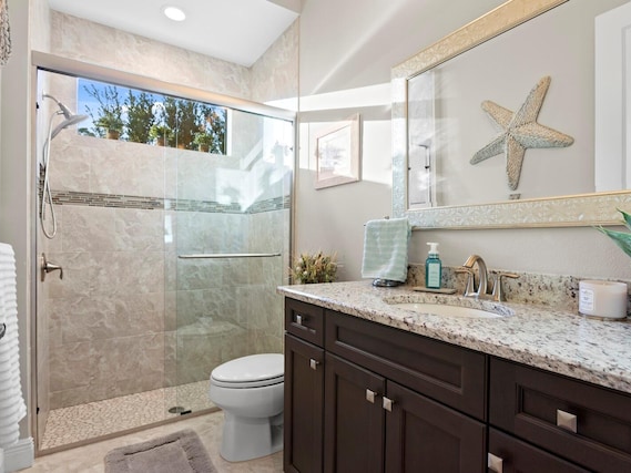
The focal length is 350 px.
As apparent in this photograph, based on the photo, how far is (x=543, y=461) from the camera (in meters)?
0.66

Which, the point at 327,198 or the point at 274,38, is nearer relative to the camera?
the point at 327,198

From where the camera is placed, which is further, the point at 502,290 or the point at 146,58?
the point at 146,58

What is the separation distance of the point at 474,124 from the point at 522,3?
1.33 feet

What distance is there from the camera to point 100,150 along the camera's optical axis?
2.56 m

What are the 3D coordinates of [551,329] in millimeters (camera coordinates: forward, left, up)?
(824, -554, -218)

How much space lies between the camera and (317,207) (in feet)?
7.50

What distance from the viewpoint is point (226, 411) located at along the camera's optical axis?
1795mm

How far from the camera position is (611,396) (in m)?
0.57

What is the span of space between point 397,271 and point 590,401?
3.02ft

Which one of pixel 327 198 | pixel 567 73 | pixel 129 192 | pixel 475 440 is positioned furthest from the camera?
pixel 129 192

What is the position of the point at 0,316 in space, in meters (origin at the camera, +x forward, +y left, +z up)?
(1.27, 1.12, -0.28)

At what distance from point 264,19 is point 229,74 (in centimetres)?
72

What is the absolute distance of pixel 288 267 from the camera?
8.24 feet

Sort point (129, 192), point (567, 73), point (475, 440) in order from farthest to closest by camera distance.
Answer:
point (129, 192), point (567, 73), point (475, 440)

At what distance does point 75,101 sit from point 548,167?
9.26ft

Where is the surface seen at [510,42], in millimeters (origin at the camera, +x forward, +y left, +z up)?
(1237, -685, 681)

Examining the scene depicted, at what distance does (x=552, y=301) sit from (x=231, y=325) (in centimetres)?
203

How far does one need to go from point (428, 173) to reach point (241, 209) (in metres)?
1.46

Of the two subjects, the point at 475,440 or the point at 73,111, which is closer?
the point at 475,440

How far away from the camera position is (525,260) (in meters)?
1.19

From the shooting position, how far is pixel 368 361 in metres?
1.09

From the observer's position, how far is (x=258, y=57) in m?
3.03
